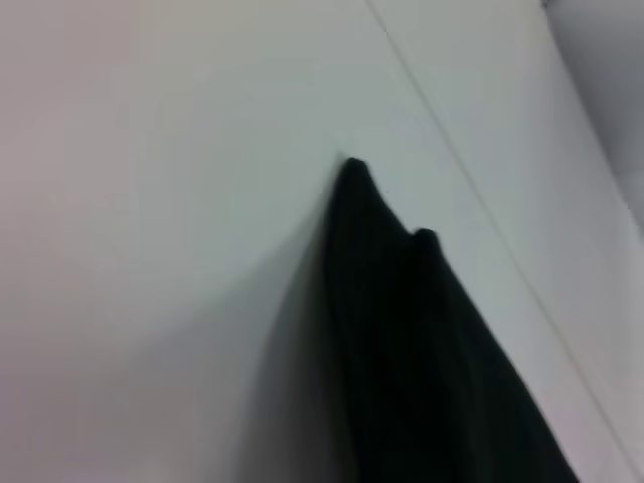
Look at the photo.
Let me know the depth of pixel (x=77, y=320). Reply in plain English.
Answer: Pixel (x=77, y=320) appears at a camera distance of 171 millimeters.
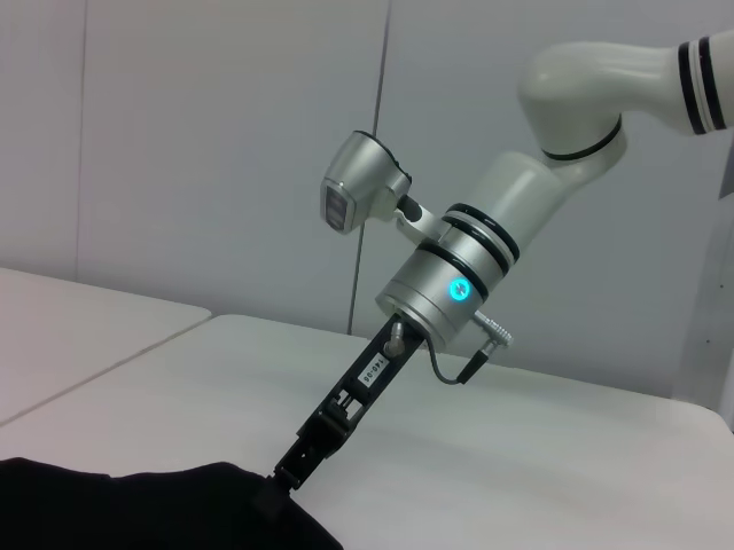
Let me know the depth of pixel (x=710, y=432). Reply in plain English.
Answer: Pixel (x=710, y=432) appears at a camera distance of 670 millimeters.
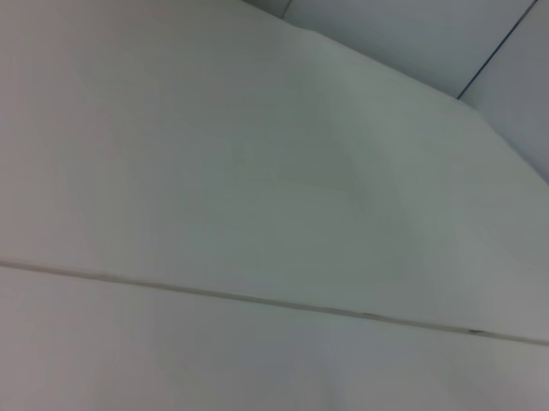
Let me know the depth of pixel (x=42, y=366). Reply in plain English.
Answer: Pixel (x=42, y=366) appears at a camera distance of 230 millimeters.
